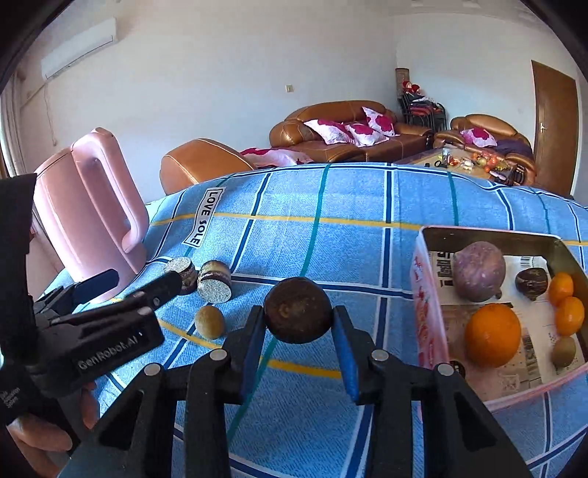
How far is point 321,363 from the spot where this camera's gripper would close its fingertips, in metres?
0.045

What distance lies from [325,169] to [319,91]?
9.211ft

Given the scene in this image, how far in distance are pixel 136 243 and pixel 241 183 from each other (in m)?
0.168

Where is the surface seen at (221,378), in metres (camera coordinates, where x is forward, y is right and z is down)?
(0.067, -0.026, 0.043)

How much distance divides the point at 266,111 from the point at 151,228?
7.567 feet

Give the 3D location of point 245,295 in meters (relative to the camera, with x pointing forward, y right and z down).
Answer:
(0.208, -0.049, 0.040)

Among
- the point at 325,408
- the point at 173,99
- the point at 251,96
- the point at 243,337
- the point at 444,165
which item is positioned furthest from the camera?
the point at 251,96

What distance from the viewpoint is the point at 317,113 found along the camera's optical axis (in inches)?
85.06

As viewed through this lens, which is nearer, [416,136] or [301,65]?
[301,65]

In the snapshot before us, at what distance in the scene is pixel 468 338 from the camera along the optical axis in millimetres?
113

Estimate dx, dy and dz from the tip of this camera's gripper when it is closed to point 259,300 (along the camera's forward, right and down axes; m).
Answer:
(0.071, -0.035, 0.006)

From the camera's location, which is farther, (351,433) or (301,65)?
(301,65)

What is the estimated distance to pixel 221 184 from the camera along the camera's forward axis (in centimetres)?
31.1

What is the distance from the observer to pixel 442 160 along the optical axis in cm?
128.2

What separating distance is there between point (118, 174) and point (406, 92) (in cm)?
404.1

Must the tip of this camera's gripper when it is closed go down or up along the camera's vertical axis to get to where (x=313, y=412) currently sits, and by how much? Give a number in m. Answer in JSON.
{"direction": "down", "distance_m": 0.062}

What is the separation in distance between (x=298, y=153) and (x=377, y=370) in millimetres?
1536

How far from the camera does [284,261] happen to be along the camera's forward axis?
0.759 feet

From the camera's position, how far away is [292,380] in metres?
0.136

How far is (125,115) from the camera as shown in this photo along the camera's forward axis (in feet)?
4.222

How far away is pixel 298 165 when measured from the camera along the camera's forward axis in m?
0.291

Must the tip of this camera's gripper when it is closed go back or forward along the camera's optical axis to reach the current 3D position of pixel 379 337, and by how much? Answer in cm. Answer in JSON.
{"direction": "forward", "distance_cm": 2.2}

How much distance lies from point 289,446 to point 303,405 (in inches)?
1.17

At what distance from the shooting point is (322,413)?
113mm

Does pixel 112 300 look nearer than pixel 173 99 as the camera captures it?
Yes

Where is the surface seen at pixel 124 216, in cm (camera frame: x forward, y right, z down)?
(25.3, -24.9, -5.3)

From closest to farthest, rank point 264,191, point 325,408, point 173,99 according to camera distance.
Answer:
point 325,408, point 264,191, point 173,99
